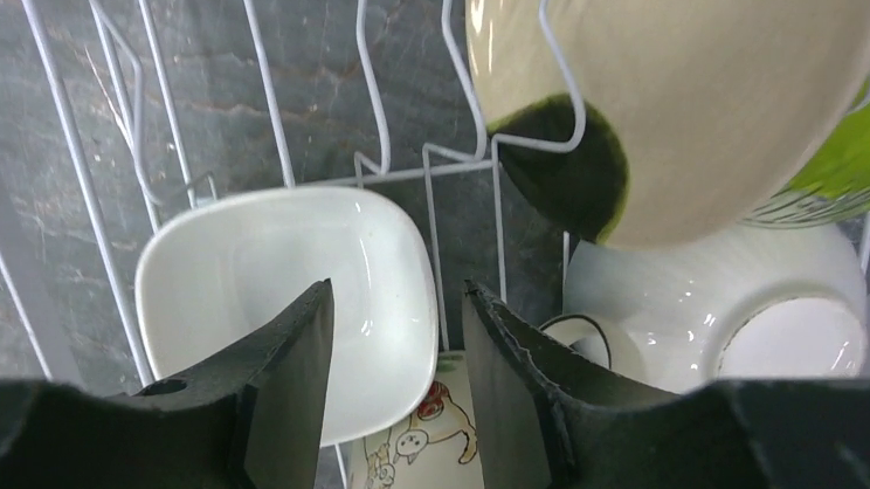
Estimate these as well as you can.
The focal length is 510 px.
> Without moving the white bowl near column 741, row 303, would the gripper need to be moved left to get in line with it? Write 1 for yes and 0 for no.
0
> Determine whether the white bowl near column 741, row 303 is down or up from the mug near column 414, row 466 in the image.
Up.
> Which horizontal direction in the frame leads the white bowl near column 741, row 303 to the mug?
Left.
